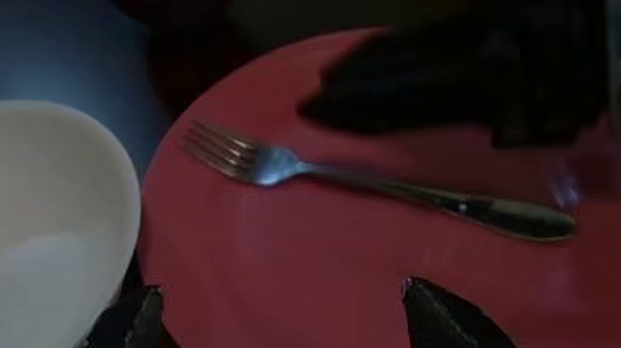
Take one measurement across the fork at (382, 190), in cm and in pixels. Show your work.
Real size ≈ 17.0 cm
Edge pixels: (182, 142), (570, 236)
Size in pixels = √((570 - 182)² + (236 - 142)²) = 399 px
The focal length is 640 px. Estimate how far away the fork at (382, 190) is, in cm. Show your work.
Depth = focal length × real size / size in pixels = 640 × 17.0 / 399 = 27.3 cm
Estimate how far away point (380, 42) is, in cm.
23.6
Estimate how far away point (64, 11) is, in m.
0.414
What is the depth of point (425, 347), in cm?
9.7
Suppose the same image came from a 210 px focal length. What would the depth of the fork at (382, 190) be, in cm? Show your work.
Depth = focal length × real size / size in pixels = 210 × 17.0 / 399 = 8.9 cm
